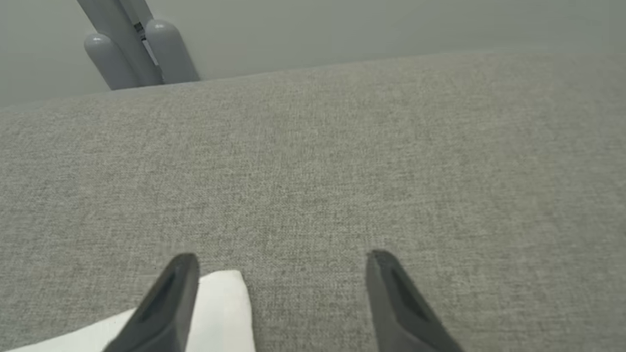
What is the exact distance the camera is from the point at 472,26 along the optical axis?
18.32 inches

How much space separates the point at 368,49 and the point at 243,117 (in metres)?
0.331

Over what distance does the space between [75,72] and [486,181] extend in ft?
1.725

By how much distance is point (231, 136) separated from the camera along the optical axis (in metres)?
0.186

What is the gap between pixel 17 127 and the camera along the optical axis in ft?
0.709

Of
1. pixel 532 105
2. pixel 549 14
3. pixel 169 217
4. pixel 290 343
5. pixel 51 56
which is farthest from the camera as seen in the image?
pixel 51 56

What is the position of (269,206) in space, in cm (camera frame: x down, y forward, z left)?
(1.1, 15.6, 1.7)

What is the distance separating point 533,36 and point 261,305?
1.506ft

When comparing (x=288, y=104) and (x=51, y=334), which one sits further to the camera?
(x=288, y=104)

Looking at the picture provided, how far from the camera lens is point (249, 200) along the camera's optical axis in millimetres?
159

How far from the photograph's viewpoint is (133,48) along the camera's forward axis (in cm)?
49.4

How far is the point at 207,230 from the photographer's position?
15.1cm

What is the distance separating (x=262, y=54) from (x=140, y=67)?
5.94 inches

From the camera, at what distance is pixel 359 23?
467mm

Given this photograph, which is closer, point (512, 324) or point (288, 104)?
point (512, 324)

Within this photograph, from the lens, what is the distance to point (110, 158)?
18.5cm

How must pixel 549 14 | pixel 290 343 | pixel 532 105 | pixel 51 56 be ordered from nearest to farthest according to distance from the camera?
1. pixel 290 343
2. pixel 532 105
3. pixel 549 14
4. pixel 51 56

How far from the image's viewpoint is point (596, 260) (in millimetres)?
132

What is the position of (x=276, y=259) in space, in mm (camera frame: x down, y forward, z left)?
(29, 140, 13)

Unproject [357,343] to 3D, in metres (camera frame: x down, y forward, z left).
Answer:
(0.049, 0.120, -0.013)

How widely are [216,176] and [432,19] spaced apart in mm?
368

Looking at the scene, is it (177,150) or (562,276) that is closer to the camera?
(562,276)

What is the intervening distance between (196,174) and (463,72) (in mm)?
128
